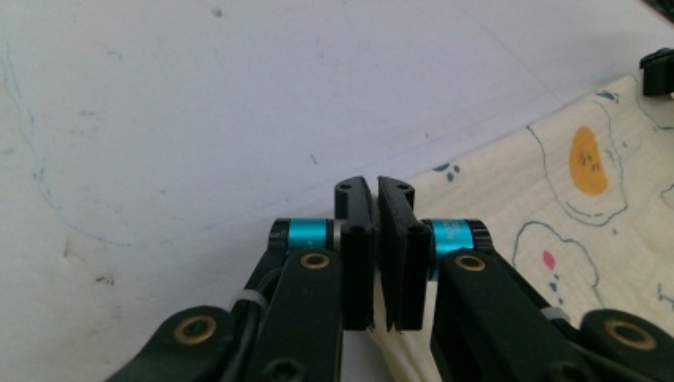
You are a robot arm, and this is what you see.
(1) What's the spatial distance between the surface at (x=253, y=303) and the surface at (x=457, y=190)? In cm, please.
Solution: About 12.0 cm apart.
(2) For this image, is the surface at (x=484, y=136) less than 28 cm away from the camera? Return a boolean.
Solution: true
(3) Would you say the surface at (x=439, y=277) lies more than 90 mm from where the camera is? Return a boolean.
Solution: false
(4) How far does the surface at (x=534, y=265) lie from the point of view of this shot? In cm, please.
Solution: 14.8 cm or so.
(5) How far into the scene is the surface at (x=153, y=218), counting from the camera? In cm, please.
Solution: 11.6 cm or so.
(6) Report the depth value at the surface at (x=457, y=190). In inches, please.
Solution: Around 6.3 in.
